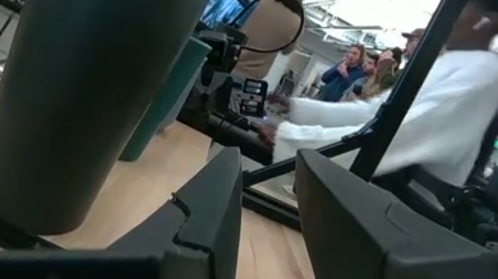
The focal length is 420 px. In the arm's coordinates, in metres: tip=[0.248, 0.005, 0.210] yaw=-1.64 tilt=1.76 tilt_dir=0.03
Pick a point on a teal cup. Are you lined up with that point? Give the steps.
Teal cup: at (173, 93)
Spot straight below the gripper: below the picture
Error right in the picture ≈ -0.049 m
Error up in the picture ≈ 0.255 m
Picture right, in the arm's axes = (cos(yaw), sin(yaw)) = (cos(-1.64), sin(-1.64)) = (-0.069, -0.998)
Picture up, in the arm's axes = (-sin(yaw), cos(yaw)) = (0.998, -0.069)
Move = error right × picture right + error up × picture up = -0.049 × (-0.069, -0.998) + 0.255 × (0.998, -0.069) = (0.258, 0.031) m
New position = tip + move = (0.248, 0.005) + (0.258, 0.031) = (0.506, 0.036) m
Length of the move = √(0.258² + 0.031²) = 0.260 m
Lined up (within 0.02 m)? 0.260 ≥ 0.02, so no
